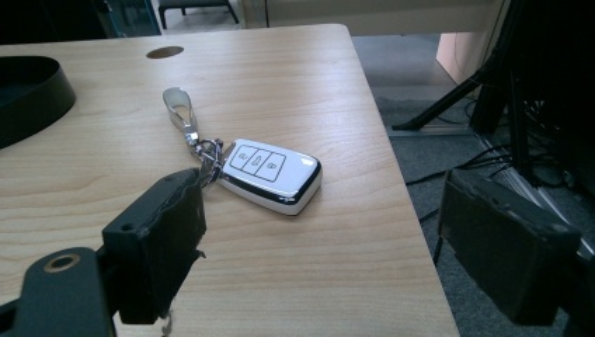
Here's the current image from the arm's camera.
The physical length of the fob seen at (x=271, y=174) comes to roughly 6 centimetres.
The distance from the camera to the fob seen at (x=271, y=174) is 17 centimetres.
